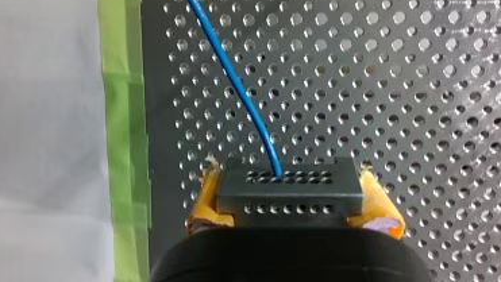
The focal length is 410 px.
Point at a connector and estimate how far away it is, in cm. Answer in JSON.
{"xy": [289, 184], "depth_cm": 11.7}
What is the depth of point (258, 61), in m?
0.344
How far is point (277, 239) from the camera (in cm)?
8.4
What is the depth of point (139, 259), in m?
0.426
